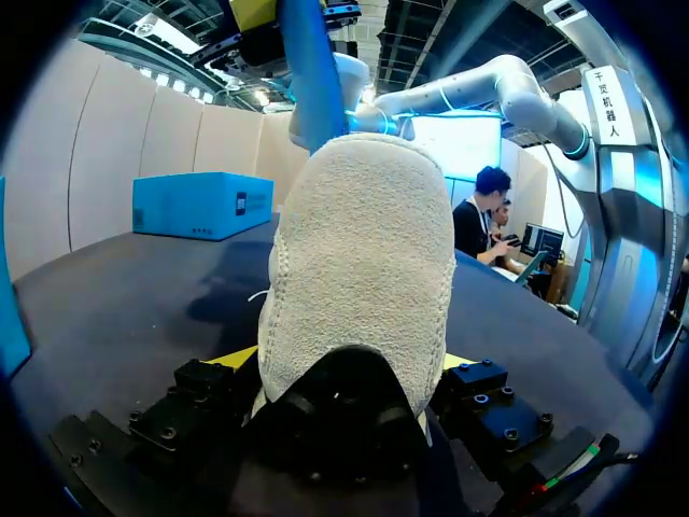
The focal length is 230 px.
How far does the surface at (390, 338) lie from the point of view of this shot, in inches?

2.9 in

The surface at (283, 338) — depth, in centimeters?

7.6 cm

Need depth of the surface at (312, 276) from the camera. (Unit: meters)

0.078 m

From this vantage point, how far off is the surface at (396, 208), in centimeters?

8.0 cm

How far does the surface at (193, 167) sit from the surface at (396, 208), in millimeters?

2735 mm

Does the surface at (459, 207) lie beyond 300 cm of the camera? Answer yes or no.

No

